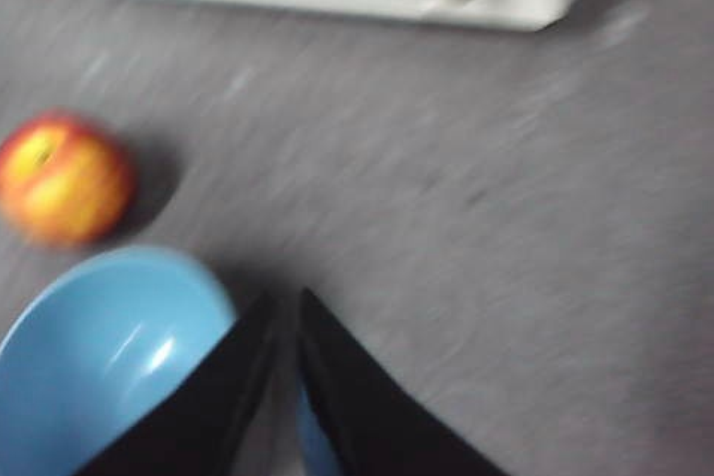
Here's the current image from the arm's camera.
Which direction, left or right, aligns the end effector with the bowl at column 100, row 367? Left
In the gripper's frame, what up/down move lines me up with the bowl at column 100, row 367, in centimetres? Down: 14.5 centimetres
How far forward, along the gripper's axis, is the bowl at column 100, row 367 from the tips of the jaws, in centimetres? About 16.4 centimetres
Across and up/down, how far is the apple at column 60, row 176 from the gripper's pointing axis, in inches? Left: 4.5 inches / down: 2.6 inches
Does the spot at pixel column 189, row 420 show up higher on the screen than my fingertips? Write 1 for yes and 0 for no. 0
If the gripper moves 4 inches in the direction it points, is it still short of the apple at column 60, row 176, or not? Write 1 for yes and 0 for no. 1
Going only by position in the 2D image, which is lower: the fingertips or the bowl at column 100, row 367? The bowl at column 100, row 367
